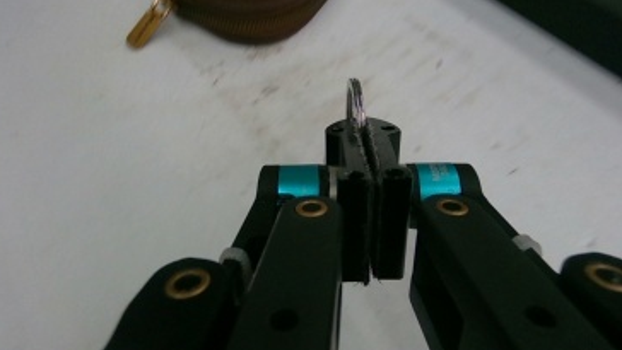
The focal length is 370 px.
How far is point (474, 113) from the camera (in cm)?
18.8
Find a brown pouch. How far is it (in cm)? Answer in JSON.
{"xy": [253, 4], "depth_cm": 19.5}
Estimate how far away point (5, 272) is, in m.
0.150
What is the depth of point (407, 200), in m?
0.088
